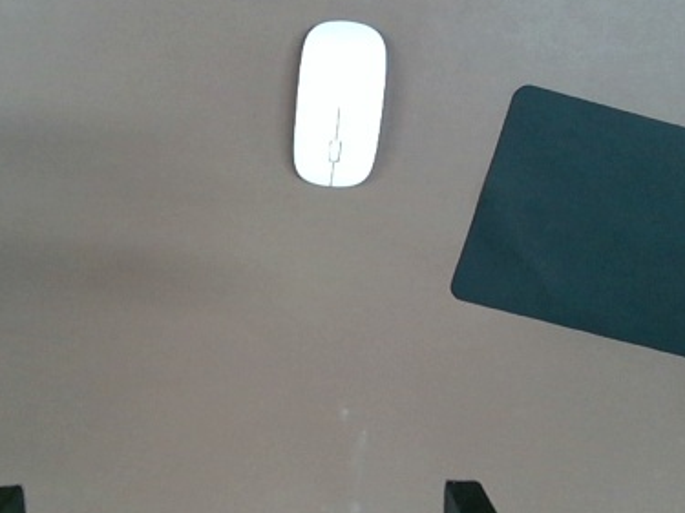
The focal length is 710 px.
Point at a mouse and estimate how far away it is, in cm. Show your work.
Pixel: (344, 52)
Edges: (332, 187), (347, 20)
Size in the image = √((347 - 332)² + (187 - 20)²) = 168 px
Actual size ≈ 11.4 cm
Depth = focal length · actual size / size in the image = 710 · 11.4 / 168 = 48.2 cm
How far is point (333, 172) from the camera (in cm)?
49.6
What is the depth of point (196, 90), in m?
0.49
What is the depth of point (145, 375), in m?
0.55
